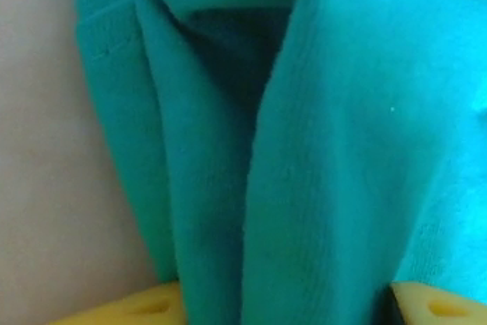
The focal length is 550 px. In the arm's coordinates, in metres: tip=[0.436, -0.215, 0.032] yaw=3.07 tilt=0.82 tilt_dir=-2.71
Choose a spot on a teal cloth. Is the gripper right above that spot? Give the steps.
Teal cloth: pixel (267, 31)
Spot straight below the gripper: (301, 306)
Offset right in the picture ≈ -0.010 m
Offset up in the picture ≈ 0.046 m
Picture right, in the arm's axes = (cos(yaw), sin(yaw)) = (cos(3.07), sin(3.07)) = (-0.997, 0.072)
Picture up, in the arm's axes = (-sin(yaw), cos(yaw)) = (-0.072, -0.997)
Move = offset right * picture right + offset up * picture up = -0.010 * (-0.997, 0.072) + 0.046 * (-0.072, -0.997) = (0.007, -0.047) m
Goal = tip + move = (0.436, -0.215) + (0.007, -0.047) = (0.443, -0.262) m
Length of the move = sqrt(0.007^2 + (-0.047)^2) = 0.048 m
Lined up (within 0.02 m)? 0.048 >= 0.02, so no
